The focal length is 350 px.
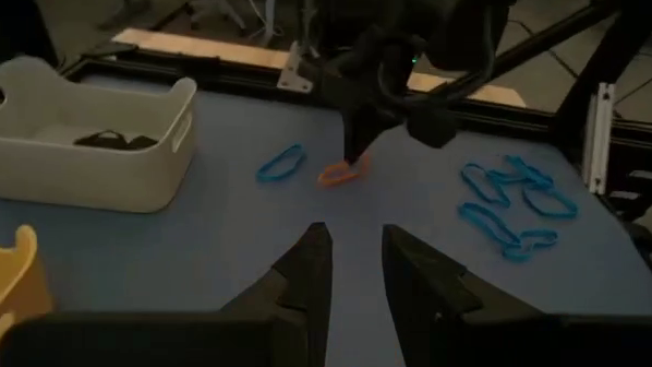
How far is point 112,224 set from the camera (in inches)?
12.93

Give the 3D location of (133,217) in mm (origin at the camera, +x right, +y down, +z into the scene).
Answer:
(-184, 33, 337)

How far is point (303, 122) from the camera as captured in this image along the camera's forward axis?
495mm

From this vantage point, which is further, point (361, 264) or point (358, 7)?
point (358, 7)

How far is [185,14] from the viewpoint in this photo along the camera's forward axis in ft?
9.456

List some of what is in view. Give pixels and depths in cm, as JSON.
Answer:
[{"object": "mat", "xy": [352, 213], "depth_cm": 37.8}]

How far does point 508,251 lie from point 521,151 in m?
0.214

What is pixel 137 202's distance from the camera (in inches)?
12.89

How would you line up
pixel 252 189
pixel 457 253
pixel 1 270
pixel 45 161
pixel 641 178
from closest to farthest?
1. pixel 1 270
2. pixel 45 161
3. pixel 457 253
4. pixel 252 189
5. pixel 641 178

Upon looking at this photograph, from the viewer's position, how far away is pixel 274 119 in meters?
0.493

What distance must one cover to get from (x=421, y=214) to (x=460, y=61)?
17.3 centimetres

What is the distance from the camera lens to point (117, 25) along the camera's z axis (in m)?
2.483

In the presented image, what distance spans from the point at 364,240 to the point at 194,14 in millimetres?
3143

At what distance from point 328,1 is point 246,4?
284.8cm

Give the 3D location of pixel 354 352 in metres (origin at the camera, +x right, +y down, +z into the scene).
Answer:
(0.022, 0.129, 0.270)

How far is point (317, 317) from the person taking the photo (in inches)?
2.79

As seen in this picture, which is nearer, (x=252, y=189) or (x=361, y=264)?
(x=361, y=264)

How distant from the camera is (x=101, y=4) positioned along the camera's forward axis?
2.722 metres
